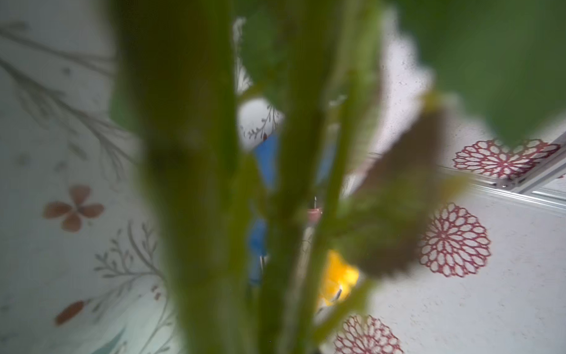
the spot at (61, 227) range from camera (millimeters):
57
measured depth of the spot at (285, 278) (millimeters):
76
far object the spot at (343, 337) vs the spot at (269, 350):
spot at (343, 337)
the spot at (70, 253) vs the spot at (494, 331) closest:
spot at (70, 253)
the spot at (61, 227) ↔ the spot at (453, 158) distance (millimeters):
764
the spot at (453, 158) depth (from camera) (millimeters):
600
